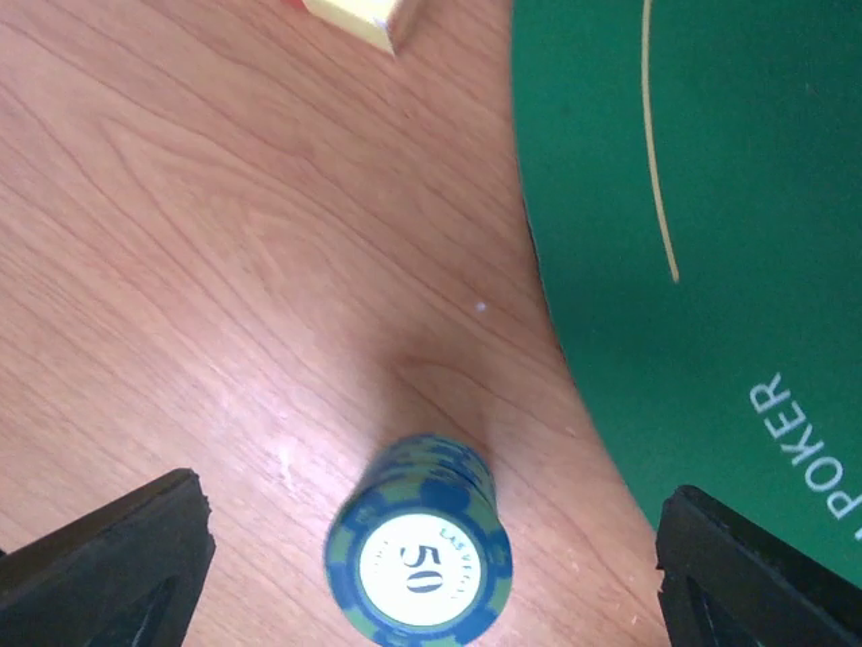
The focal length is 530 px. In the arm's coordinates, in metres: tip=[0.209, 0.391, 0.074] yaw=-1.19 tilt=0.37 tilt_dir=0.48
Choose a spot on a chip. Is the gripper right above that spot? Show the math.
Chip: pixel (418, 542)
Spot straight below the gripper: (442, 467)
Error right in the image ≈ -0.005 m
Error up in the image ≈ -0.014 m
Image right, in the arm's axes = (cos(yaw), sin(yaw)) = (cos(-1.19), sin(-1.19)) = (0.372, -0.928)
Image up, in the arm's axes = (-sin(yaw), cos(yaw)) = (0.928, 0.372)
Move = error right × image right + error up × image up = -0.005 × (0.372, -0.928) + (-0.014) × (0.928, 0.372) = (-0.015, -0.001) m
Goal = tip + move = (0.209, 0.391) + (-0.015, -0.001) = (0.194, 0.390) m
Length of the move = √((-0.015)² + (-0.001)²) = 0.015 m
Lined up (within 0.02 m)? 0.015 < 0.02, so yes
